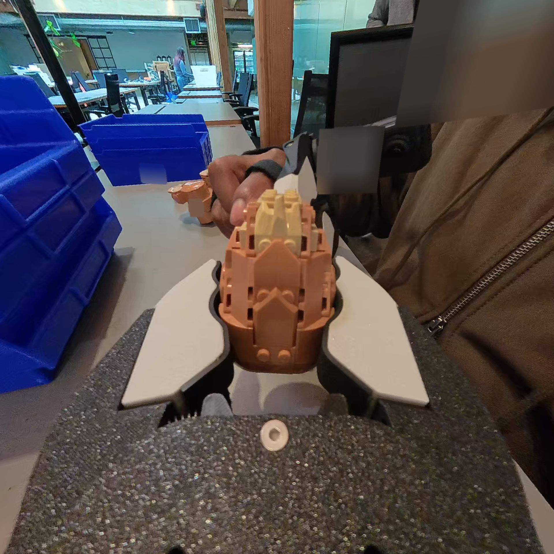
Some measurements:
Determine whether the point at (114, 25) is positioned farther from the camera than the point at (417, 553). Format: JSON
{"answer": true}
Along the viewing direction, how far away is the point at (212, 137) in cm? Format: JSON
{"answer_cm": 117.9}
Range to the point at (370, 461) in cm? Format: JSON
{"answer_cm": 4.6}
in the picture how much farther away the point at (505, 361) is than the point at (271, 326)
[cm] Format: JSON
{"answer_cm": 8.0}
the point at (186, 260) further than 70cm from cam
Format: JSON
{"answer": false}
